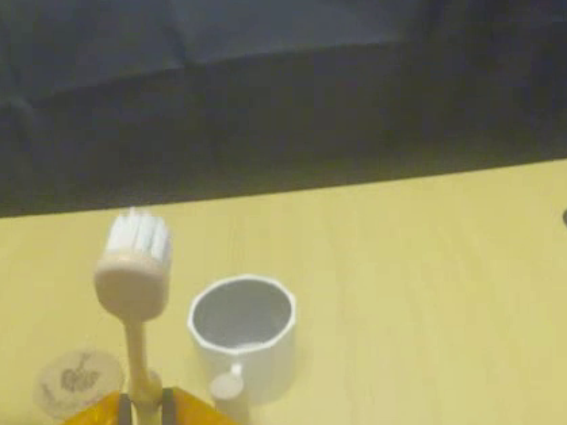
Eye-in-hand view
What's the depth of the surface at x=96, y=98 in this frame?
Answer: It's 0.638 m away.
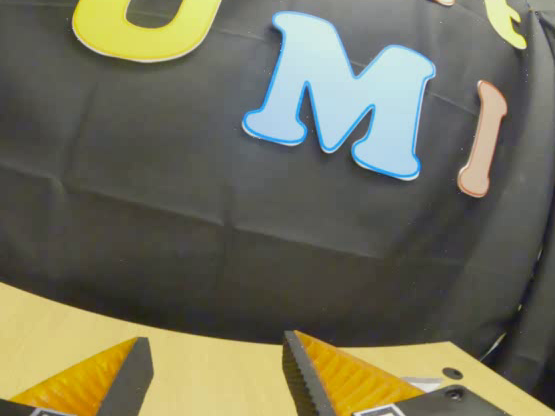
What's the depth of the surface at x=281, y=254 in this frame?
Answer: It's 0.677 m away.
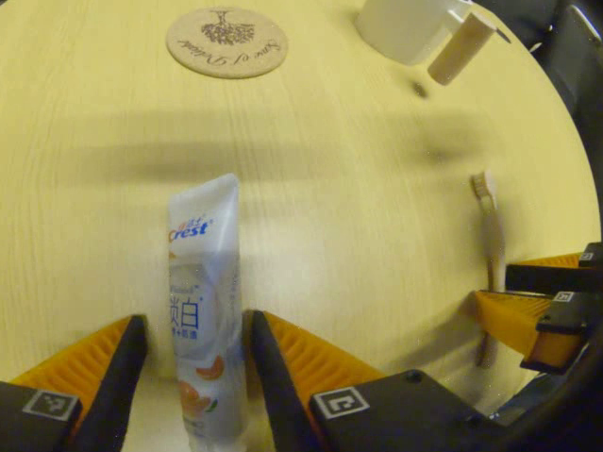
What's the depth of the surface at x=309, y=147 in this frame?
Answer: It's 0.183 m away.
